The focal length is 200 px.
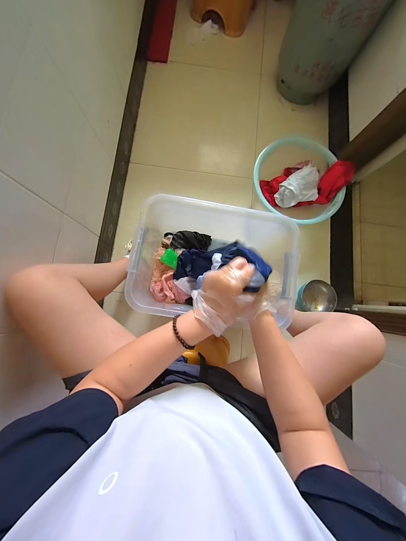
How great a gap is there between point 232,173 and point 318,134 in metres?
0.497

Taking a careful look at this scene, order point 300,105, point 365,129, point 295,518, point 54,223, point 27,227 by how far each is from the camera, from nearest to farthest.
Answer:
1. point 295,518
2. point 27,227
3. point 54,223
4. point 365,129
5. point 300,105

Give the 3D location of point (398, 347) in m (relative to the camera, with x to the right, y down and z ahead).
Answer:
(0.561, 0.221, 0.561)

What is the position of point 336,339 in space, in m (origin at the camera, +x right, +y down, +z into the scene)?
(0.263, 0.136, 0.385)

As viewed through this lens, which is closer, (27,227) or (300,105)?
(27,227)

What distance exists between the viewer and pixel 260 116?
0.967m

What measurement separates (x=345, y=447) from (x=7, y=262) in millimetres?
1145

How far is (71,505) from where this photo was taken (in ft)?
0.509

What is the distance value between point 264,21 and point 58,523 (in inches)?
67.28

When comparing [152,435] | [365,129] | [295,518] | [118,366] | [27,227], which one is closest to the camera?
[295,518]

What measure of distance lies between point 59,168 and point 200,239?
45.3 centimetres

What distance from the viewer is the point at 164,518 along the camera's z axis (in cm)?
16.6

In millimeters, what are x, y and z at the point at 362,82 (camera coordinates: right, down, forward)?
(639, -754, 783)

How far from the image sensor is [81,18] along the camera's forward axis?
1.676ft

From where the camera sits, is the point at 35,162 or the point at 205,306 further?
the point at 35,162

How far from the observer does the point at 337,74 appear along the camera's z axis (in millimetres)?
830

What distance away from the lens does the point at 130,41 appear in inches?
30.29

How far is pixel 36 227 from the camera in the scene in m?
0.456

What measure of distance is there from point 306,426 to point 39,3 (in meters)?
0.910

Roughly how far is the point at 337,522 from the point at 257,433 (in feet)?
0.335

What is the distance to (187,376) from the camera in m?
0.395

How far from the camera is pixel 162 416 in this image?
0.261 m

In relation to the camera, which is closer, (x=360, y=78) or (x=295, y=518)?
(x=295, y=518)
